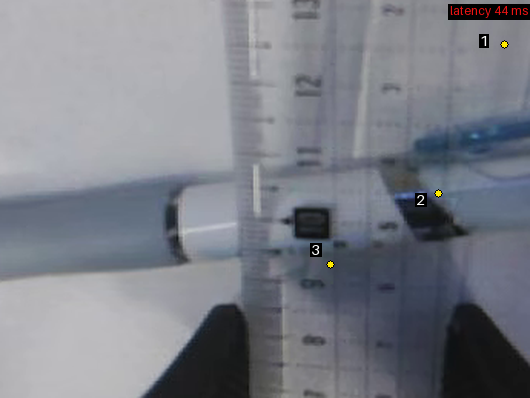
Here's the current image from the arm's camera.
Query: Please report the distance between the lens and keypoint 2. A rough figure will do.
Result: 4 inches
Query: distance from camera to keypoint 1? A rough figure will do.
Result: 4 inches
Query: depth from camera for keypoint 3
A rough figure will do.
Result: 4 inches
